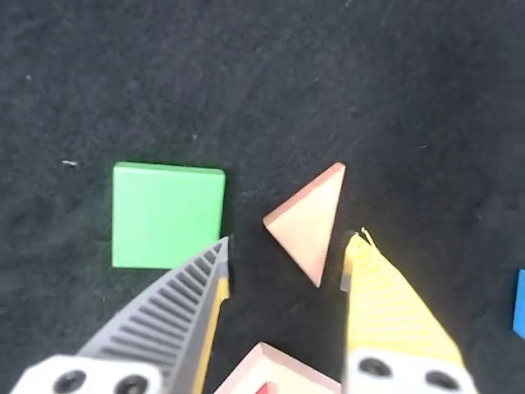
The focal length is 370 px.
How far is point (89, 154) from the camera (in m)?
0.12
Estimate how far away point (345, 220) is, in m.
0.14
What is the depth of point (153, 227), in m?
0.13
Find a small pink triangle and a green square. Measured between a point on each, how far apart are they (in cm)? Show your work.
Small pink triangle: at (311, 220), depth ~ 13.9 cm
Green square: at (168, 215), depth ~ 12.9 cm
Gap across the image ~ 5.1 cm
Depth gap = 13.9 - 12.9 = 1.0 cm
Distance = sqrt(gap across the image**2 + depth gap**2) = sqrt(5.1**2 + 1.0**2) = 5.2 cm
